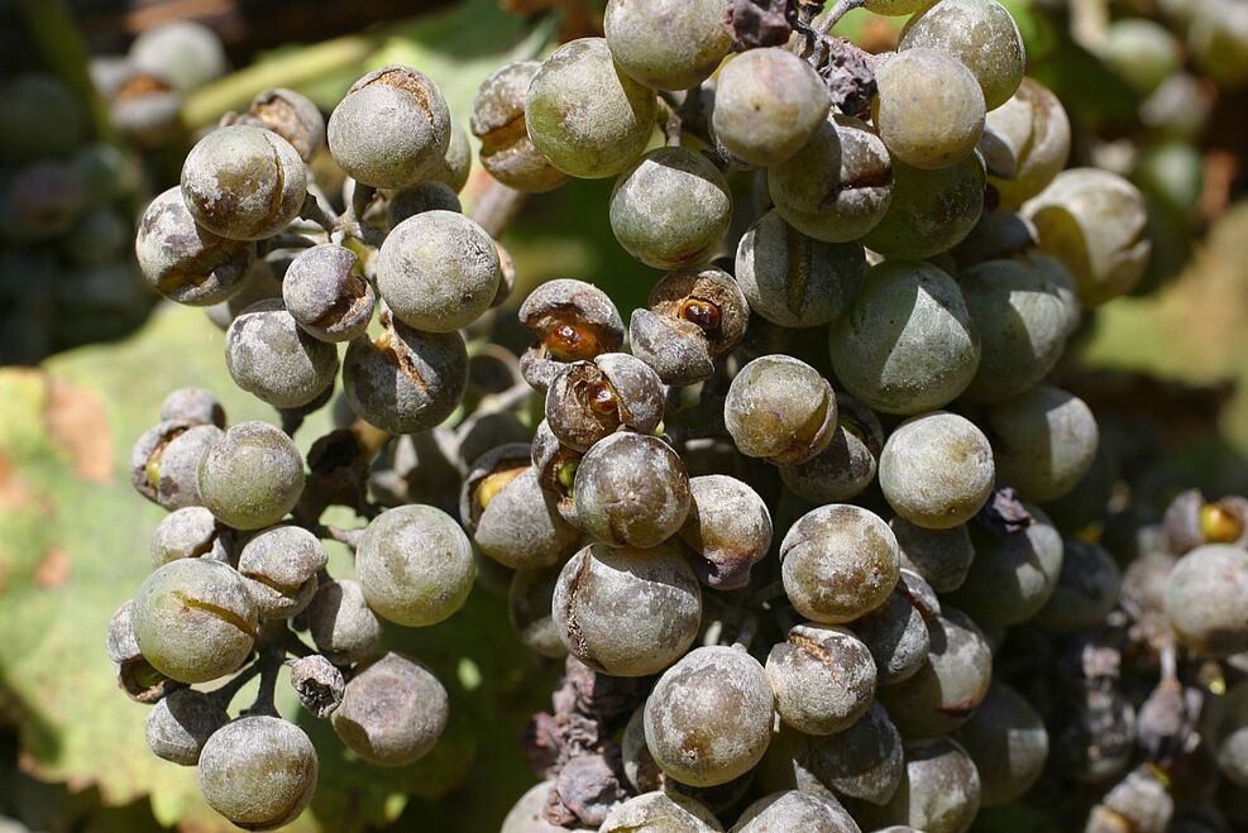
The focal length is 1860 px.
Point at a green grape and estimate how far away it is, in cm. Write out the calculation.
Position in the image: (905, 340)
Edges: (887, 412), (924, 263)
Size in pixels = √((924 − 887)² + (412 − 263)²) = 154 px
True size ≈ 1.5 cm
Depth = focal length × true size / size in pixels = 1860 × 1.5 / 154 = 18.1 cm
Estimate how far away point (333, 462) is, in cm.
19.3
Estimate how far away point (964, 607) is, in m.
0.197
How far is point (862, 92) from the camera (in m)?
0.174
